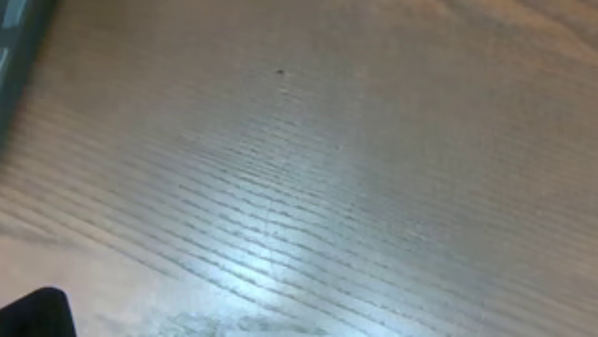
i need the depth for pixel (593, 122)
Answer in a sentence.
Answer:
The estimated depth of pixel (593, 122) from the camera is 0.306 m.
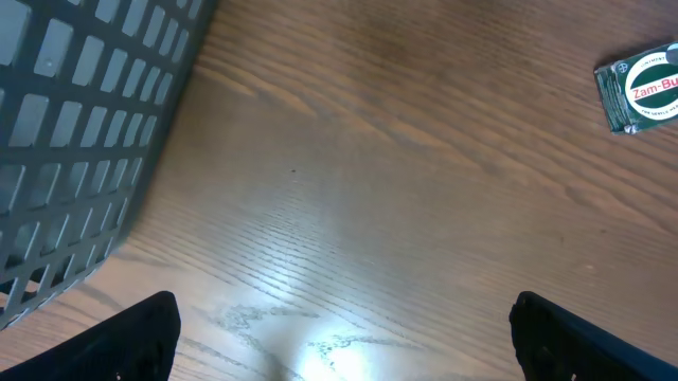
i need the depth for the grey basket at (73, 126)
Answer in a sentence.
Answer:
The estimated depth of the grey basket at (73, 126) from the camera is 0.186 m.
